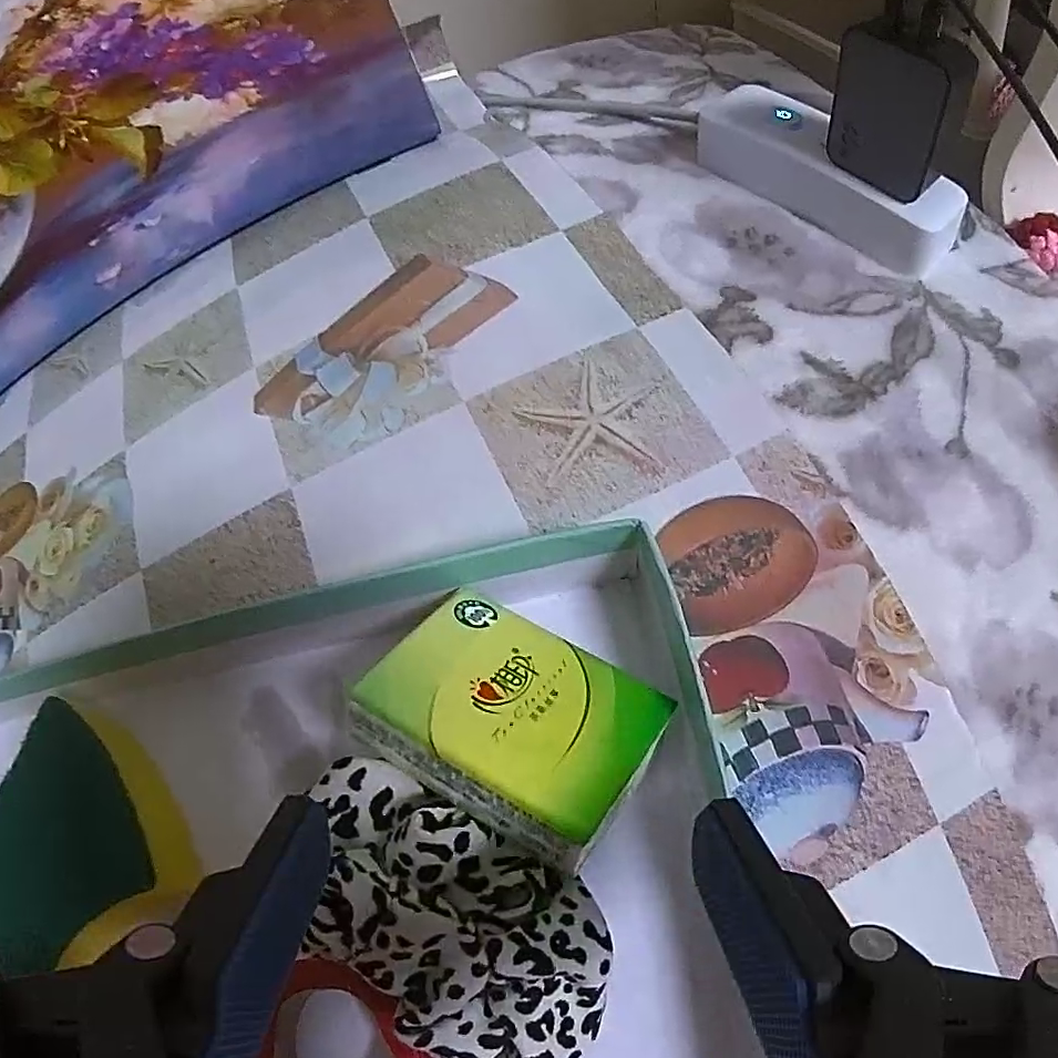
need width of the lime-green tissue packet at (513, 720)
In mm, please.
61 millimeters
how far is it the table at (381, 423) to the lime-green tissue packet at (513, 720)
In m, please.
0.126 meters
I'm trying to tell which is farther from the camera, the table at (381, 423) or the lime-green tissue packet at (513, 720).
The table
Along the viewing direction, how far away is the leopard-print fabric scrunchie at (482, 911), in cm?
13.7 centimeters
